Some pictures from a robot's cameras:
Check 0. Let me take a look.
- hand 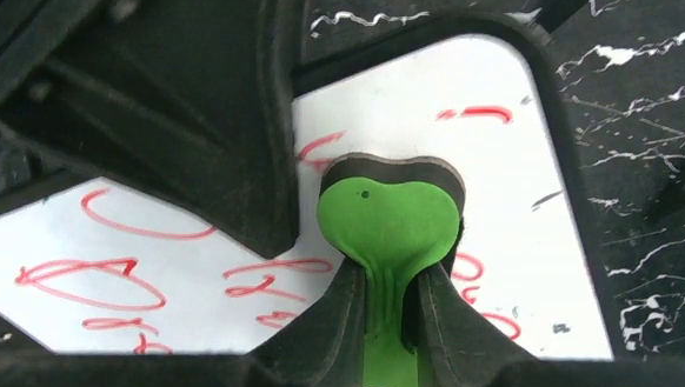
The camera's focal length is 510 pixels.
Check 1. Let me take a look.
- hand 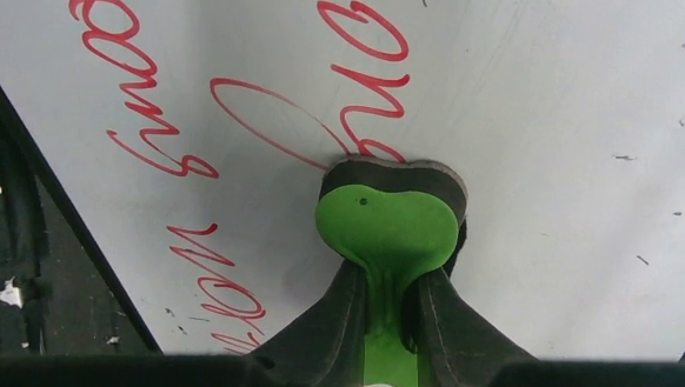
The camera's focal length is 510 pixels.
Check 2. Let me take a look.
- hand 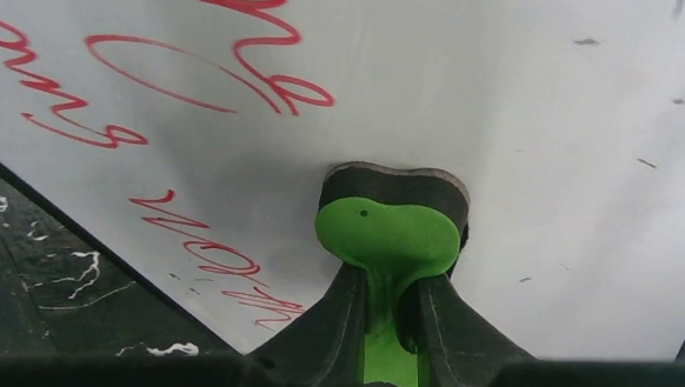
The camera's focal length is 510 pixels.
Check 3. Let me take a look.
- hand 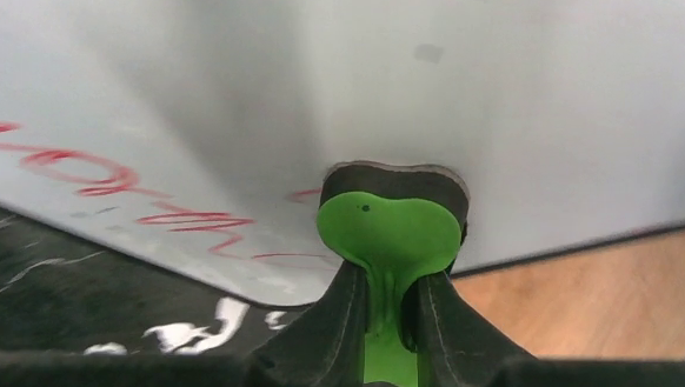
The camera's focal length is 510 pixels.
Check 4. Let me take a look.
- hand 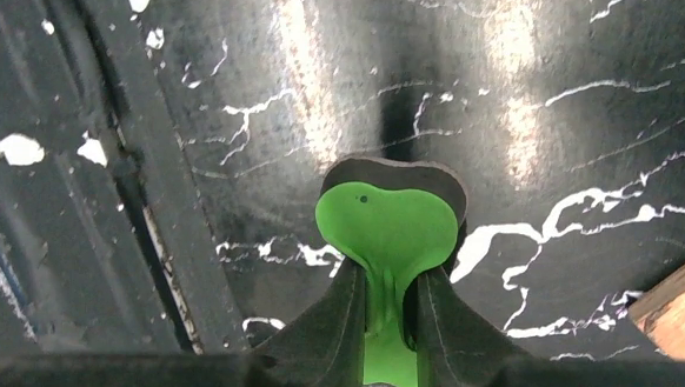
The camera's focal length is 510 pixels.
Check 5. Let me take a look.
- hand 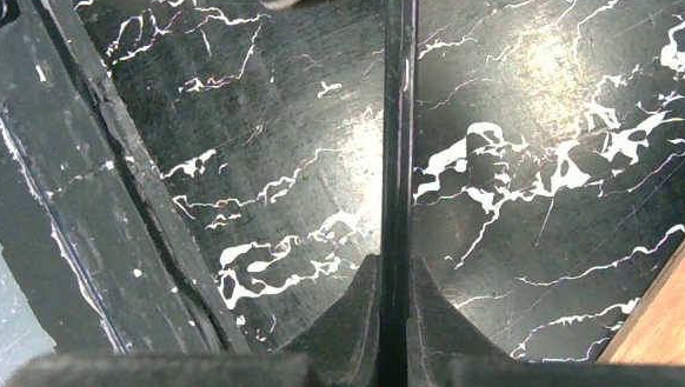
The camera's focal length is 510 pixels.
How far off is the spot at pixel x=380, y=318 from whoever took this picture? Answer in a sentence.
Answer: That's 10.0 cm.
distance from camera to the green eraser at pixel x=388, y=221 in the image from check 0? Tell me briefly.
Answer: Maybe 12.3 cm.
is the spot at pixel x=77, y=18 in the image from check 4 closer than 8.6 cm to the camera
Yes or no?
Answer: no
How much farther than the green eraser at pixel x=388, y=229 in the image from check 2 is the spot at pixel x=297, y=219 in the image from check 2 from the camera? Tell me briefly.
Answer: Around 3.1 cm deeper.
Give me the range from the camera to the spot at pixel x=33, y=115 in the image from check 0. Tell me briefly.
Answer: Roughly 11.5 cm from the viewpoint.
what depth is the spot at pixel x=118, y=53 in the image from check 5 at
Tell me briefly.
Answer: Roughly 34.8 cm from the viewpoint.
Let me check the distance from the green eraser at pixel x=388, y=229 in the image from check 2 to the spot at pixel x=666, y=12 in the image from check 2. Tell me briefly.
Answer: Estimated: 7.1 cm.
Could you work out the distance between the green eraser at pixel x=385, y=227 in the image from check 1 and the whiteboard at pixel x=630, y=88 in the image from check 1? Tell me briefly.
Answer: Straight line: 6.3 cm.
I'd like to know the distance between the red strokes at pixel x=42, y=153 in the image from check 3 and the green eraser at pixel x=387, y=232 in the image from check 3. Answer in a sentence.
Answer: I'd say 9.6 cm.
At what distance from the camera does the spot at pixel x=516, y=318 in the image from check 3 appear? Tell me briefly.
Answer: Maybe 26.9 cm.
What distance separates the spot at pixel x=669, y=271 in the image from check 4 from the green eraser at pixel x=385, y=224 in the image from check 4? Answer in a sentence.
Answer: That's roughly 15.1 cm.
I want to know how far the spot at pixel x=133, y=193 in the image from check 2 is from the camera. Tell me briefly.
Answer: 15.4 cm or so.
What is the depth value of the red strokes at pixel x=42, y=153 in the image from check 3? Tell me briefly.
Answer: Close to 14.5 cm.
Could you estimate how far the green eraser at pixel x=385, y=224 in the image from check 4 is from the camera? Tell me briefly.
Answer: Roughly 12.1 cm from the viewpoint.
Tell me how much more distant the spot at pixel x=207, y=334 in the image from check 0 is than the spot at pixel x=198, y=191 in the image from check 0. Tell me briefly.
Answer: Roughly 5.4 cm farther from the camera.
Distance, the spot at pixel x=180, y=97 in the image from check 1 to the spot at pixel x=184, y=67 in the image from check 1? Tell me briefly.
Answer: About 0.9 cm.
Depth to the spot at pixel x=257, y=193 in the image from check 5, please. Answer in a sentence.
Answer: The camera is 33.9 cm from the spot at pixel x=257, y=193 in the image from check 5.
